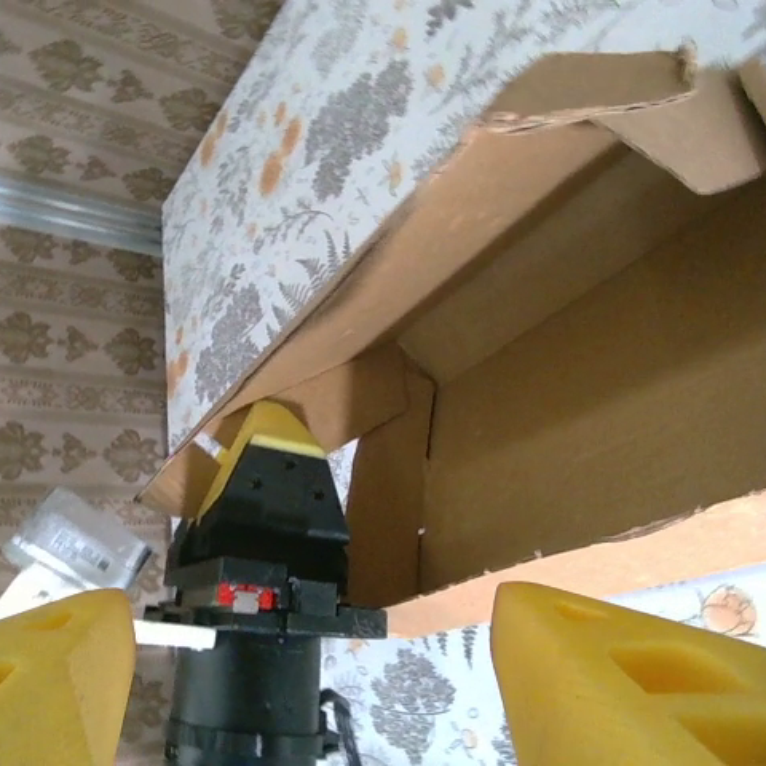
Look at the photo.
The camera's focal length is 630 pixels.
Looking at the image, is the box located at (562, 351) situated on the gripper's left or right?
Right.
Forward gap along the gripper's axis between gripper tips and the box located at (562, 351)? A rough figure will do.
17 cm.
